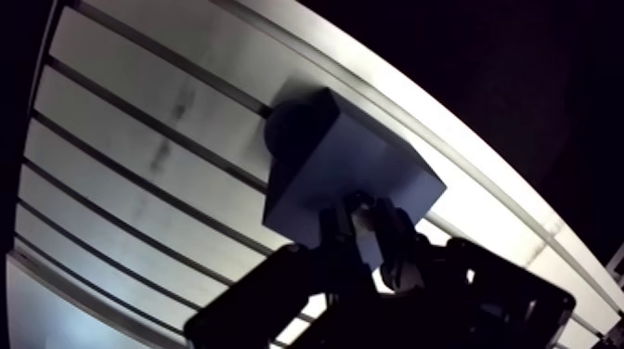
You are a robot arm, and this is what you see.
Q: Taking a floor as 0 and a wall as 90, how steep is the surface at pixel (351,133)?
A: 9 degrees
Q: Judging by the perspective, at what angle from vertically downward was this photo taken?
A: 25 degrees
